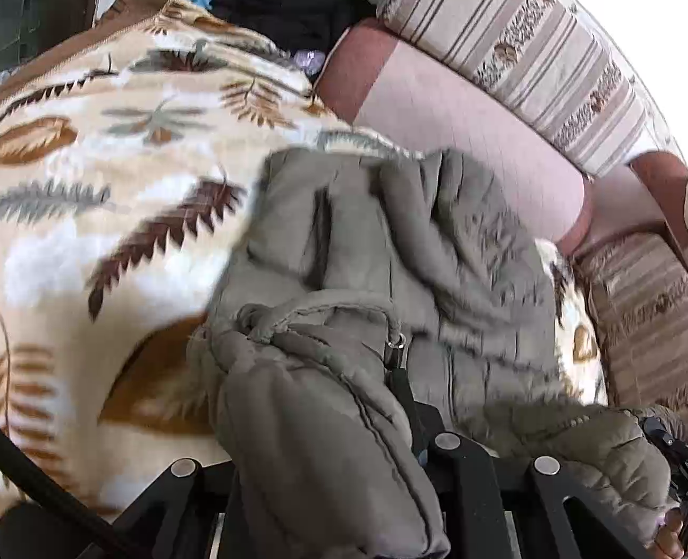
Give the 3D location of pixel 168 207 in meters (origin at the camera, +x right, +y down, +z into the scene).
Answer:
(-0.188, -0.078, 0.306)

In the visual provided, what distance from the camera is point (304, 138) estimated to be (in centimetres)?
48.4

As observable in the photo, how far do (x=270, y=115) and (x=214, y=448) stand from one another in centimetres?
48.1

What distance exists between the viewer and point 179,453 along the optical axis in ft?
0.671

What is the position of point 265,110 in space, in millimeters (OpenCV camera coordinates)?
(-133, -282, 478)

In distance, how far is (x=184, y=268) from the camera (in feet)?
0.944

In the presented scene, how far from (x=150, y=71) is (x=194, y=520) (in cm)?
59.5

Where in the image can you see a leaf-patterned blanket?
(77,195)

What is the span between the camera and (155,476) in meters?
0.184

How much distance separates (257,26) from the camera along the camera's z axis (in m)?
0.507

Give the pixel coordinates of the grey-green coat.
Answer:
(393,239)

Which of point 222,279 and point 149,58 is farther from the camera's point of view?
point 149,58

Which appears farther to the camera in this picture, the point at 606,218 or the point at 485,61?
the point at 606,218

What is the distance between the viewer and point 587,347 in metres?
0.600

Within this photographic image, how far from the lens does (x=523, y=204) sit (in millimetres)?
701

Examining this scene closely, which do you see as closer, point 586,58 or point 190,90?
point 190,90

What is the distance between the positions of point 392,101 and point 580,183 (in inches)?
22.91

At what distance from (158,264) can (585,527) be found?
33.5cm

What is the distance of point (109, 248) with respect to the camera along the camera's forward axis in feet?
0.829
